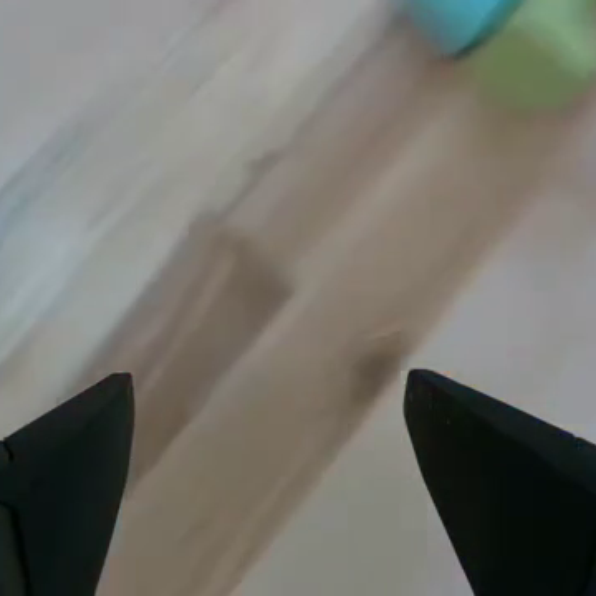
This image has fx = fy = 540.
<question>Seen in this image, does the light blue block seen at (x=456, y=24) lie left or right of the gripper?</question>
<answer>right</answer>
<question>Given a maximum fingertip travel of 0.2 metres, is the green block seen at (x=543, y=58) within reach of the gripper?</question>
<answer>yep</answer>
